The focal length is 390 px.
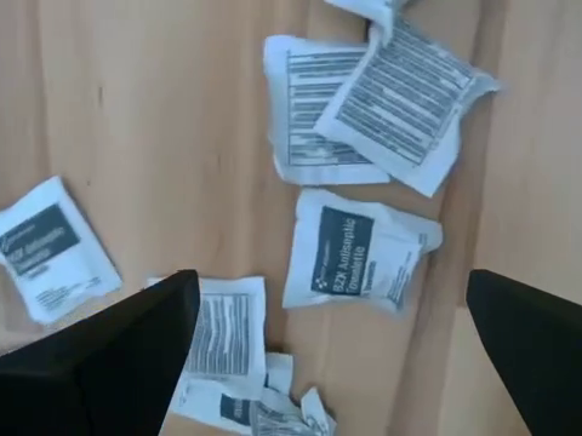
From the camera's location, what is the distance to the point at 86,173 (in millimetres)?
178

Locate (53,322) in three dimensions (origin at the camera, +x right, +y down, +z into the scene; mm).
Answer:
(-114, 51, 191)

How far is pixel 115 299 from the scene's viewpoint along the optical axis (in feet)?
0.60

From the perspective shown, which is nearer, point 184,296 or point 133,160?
point 184,296

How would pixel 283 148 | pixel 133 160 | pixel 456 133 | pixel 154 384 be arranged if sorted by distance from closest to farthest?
pixel 154 384 < pixel 456 133 < pixel 283 148 < pixel 133 160

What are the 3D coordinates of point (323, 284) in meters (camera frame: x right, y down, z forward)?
(0.013, 0.027, 0.159)

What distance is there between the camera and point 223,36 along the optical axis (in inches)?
6.10

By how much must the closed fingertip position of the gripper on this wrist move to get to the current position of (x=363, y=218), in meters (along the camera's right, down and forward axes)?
(0.014, -0.020, 0.040)

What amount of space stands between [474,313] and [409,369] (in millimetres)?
70

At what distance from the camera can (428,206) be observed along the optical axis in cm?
14.7

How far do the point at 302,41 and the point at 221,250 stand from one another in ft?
0.30

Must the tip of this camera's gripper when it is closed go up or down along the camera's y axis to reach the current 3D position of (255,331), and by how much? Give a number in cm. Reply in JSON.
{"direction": "down", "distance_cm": 2.7}

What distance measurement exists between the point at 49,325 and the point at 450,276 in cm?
18.8

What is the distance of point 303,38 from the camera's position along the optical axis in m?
0.15

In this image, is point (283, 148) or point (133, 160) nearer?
point (283, 148)

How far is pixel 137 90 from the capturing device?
6.55 inches

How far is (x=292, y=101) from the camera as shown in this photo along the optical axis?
0.484 feet

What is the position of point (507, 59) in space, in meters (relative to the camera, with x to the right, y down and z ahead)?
(0.075, -0.055, 0.133)

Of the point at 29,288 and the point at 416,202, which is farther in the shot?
the point at 29,288

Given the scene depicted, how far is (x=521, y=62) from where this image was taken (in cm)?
13.2

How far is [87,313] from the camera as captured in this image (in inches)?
7.39

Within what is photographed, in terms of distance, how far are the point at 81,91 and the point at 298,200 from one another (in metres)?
0.11

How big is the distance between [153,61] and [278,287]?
10.8 centimetres

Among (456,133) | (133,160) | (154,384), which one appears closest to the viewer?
(154,384)

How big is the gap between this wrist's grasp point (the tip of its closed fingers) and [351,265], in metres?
0.05

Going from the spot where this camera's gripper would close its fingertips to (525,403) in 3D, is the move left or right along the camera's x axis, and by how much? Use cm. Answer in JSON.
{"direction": "right", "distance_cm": 3.8}
